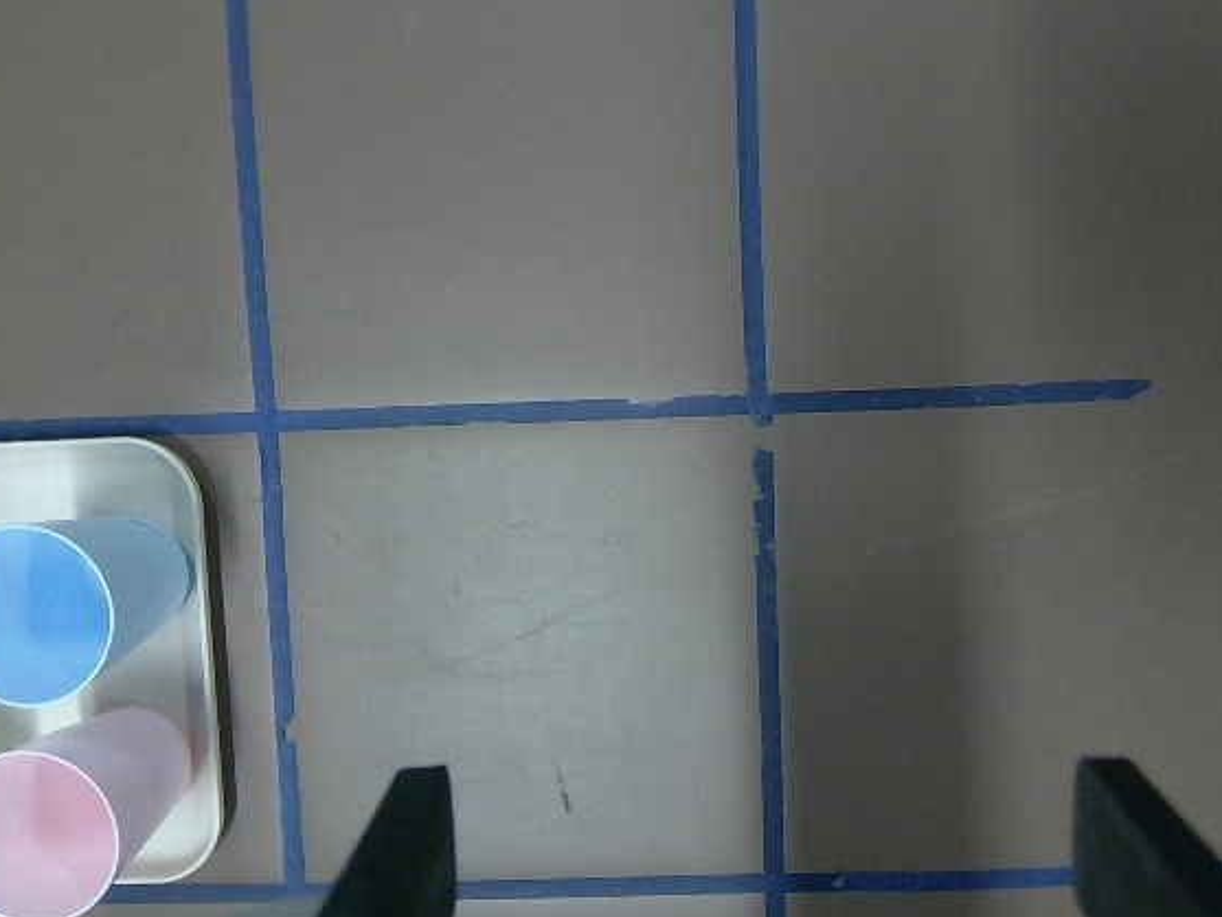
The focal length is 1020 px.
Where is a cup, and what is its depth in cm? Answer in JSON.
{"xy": [66, 808], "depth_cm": 46.2}
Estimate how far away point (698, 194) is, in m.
0.48
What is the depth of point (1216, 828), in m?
0.50
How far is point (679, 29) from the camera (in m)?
0.48
